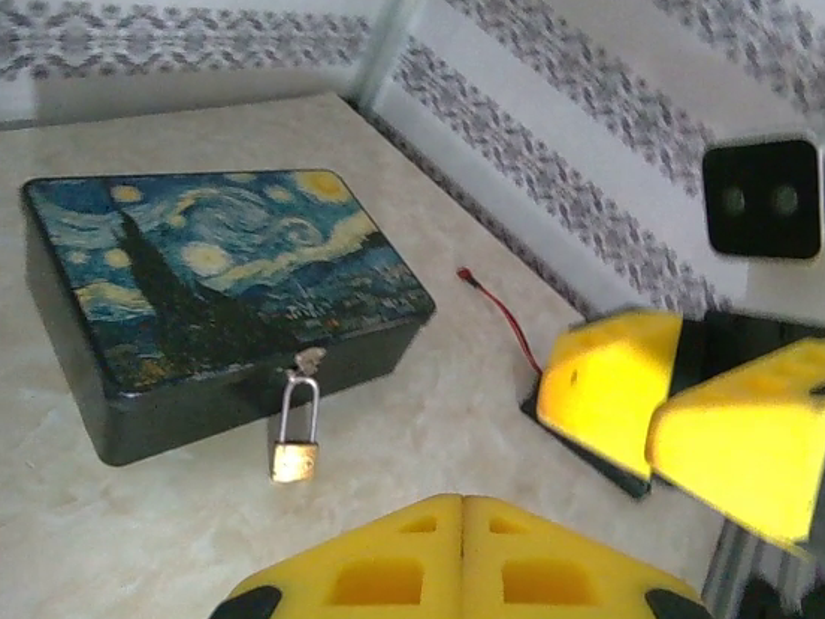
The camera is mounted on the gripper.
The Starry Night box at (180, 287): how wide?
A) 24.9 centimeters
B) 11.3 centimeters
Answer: A
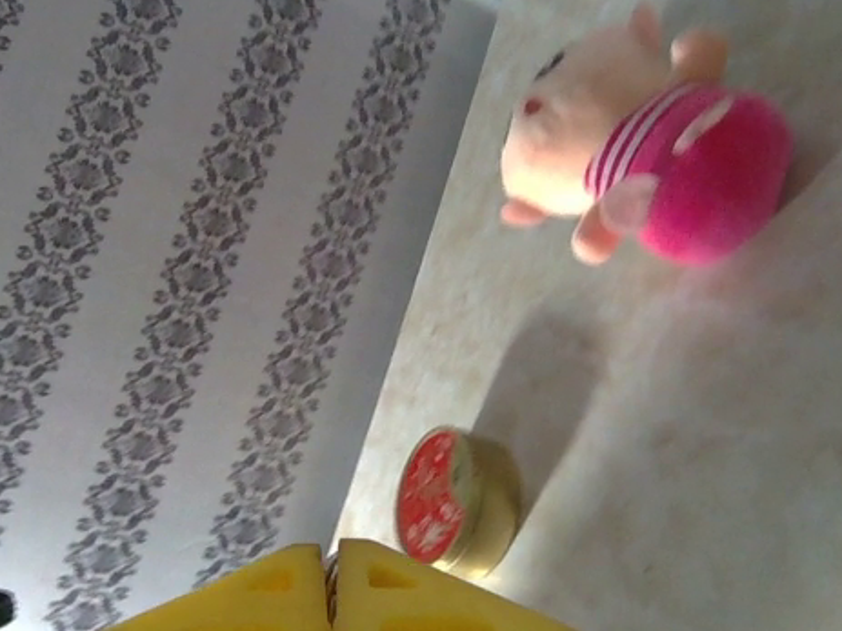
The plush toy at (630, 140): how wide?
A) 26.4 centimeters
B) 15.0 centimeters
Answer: B
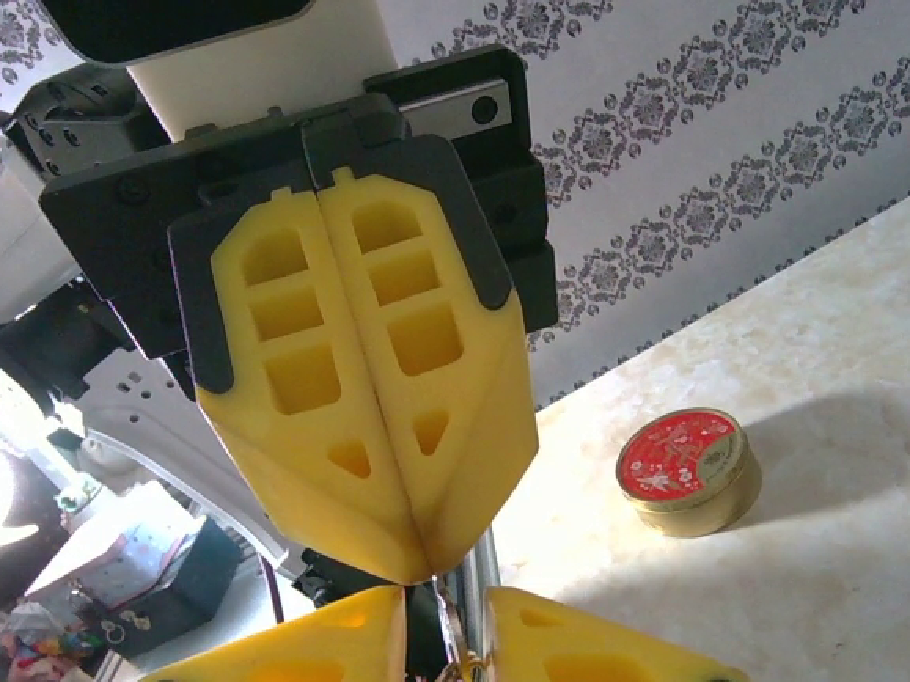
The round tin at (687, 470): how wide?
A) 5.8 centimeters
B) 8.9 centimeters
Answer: B
